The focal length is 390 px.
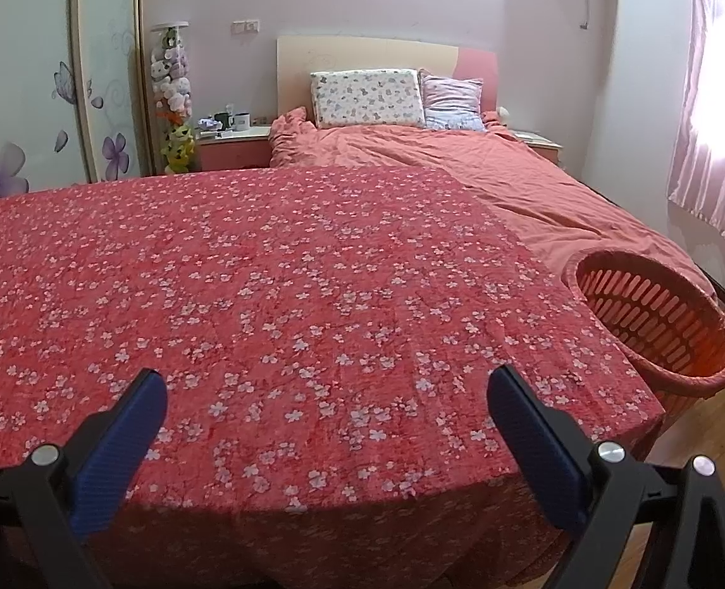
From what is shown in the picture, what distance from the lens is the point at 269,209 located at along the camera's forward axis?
1.654ft

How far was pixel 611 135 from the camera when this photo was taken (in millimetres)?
2556

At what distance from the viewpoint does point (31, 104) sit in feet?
2.901

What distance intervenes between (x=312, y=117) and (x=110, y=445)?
7.692ft

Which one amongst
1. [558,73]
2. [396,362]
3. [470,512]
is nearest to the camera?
[470,512]

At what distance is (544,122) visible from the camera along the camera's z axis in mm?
2658

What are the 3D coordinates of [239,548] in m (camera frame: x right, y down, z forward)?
(-0.074, 0.164, 0.201)

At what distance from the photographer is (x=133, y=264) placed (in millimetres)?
370

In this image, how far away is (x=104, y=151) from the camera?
1.512m

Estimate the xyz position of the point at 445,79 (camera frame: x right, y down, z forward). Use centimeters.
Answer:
(56.1, -137.3, 220.5)

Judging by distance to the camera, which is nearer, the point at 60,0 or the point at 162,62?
the point at 60,0

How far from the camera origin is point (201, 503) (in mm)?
181

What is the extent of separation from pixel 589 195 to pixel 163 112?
233.9 centimetres

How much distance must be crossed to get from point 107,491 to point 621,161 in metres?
3.454

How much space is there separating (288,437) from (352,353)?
0.291 ft

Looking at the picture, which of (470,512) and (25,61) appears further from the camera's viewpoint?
(25,61)

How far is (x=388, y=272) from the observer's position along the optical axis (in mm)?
392

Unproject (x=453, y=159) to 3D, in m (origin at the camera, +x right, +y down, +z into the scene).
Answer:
(0.439, -0.629, 1.724)

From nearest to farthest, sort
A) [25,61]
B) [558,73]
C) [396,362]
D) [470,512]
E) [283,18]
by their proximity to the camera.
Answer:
[470,512] → [396,362] → [25,61] → [283,18] → [558,73]

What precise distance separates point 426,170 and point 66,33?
161.9cm

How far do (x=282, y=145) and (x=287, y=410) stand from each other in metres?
1.690

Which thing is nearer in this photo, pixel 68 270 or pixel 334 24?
pixel 68 270

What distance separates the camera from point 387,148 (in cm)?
175.9
